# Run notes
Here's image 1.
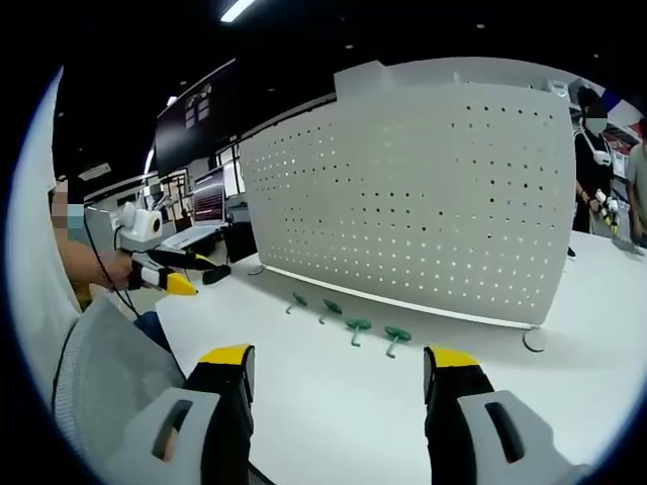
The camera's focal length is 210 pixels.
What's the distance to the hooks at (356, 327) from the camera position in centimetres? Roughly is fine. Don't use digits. thirty-four centimetres
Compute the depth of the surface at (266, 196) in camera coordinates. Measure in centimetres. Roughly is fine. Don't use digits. fifty centimetres
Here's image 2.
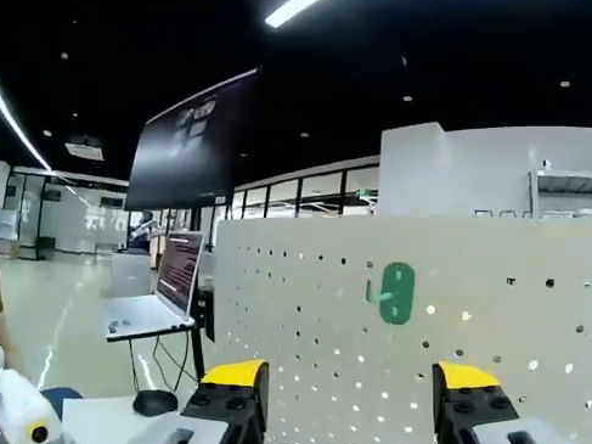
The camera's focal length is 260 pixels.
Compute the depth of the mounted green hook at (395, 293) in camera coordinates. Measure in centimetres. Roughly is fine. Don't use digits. seventeen centimetres
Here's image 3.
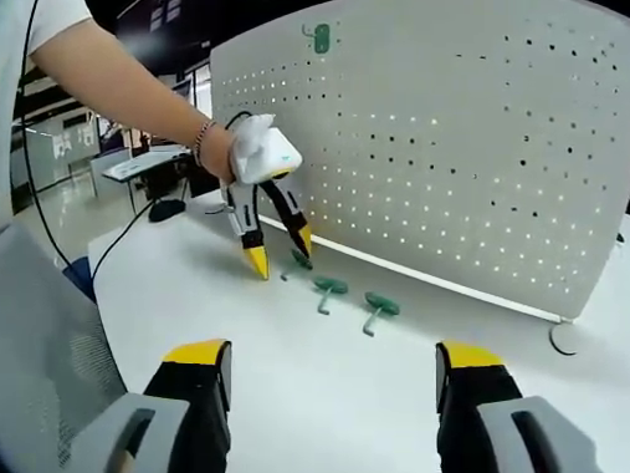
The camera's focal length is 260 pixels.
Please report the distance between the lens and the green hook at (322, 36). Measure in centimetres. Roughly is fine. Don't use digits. twenty-eight centimetres
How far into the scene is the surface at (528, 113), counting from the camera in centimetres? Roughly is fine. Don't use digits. seventeen centimetres
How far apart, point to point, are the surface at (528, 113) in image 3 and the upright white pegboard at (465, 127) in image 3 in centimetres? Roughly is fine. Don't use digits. seven centimetres
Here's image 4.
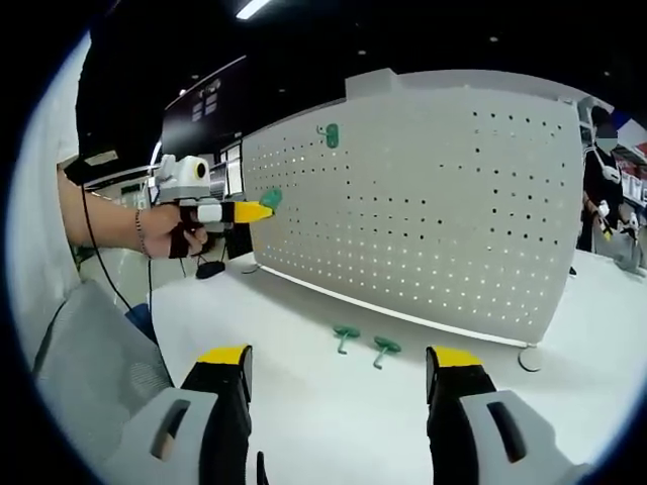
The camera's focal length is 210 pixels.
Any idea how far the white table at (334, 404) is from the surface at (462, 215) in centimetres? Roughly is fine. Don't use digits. twenty-nine centimetres
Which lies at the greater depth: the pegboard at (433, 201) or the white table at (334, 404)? the pegboard
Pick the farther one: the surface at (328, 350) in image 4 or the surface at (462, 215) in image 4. the surface at (328, 350) in image 4
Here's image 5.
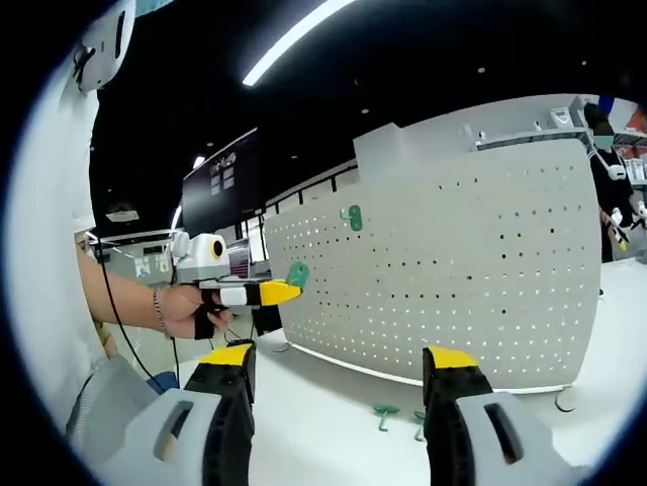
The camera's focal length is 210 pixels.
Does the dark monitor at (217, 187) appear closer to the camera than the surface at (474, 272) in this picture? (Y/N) N
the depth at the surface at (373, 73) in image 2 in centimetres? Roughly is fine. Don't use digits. two hundred twenty-six centimetres
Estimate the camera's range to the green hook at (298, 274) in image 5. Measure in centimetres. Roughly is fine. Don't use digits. twenty-six centimetres
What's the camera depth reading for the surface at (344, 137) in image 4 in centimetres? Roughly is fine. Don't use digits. thirty-two centimetres
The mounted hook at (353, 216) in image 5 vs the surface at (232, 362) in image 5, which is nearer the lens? the surface at (232, 362) in image 5
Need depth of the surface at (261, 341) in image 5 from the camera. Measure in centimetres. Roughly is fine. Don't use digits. sixty-three centimetres
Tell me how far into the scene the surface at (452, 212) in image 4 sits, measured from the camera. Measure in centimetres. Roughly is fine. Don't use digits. twenty-six centimetres
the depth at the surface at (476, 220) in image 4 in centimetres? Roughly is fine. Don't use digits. twenty-four centimetres
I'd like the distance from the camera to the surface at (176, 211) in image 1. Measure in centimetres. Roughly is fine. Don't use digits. three hundred seventy-five centimetres
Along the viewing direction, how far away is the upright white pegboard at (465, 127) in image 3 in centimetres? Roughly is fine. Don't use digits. twenty-three centimetres
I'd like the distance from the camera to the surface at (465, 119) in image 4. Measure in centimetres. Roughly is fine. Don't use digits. twenty-one centimetres
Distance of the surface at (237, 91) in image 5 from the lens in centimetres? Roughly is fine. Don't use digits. one hundred seventy-seven centimetres
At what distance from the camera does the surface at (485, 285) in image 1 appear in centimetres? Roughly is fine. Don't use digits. twenty-seven centimetres
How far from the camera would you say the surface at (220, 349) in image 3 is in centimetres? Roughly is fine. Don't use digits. ten centimetres
